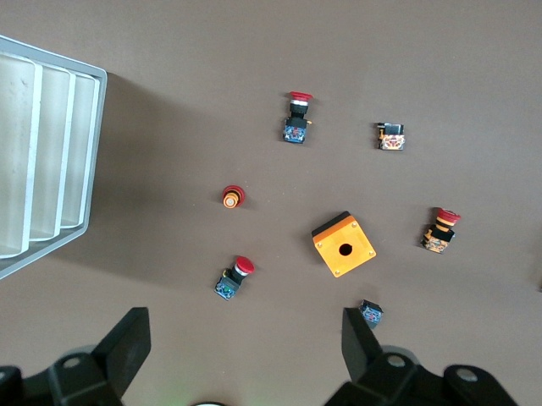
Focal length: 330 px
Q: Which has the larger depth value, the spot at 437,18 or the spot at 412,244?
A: The spot at 412,244.
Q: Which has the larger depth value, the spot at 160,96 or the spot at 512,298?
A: The spot at 512,298.
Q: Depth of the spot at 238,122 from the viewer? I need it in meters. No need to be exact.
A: 0.55 meters.
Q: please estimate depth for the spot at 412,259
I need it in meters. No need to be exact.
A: 0.60 meters.
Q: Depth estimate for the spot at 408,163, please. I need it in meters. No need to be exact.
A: 0.56 meters.
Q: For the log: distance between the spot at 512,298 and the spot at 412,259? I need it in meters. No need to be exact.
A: 0.22 meters.
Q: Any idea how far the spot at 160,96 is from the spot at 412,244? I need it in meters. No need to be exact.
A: 0.51 meters.
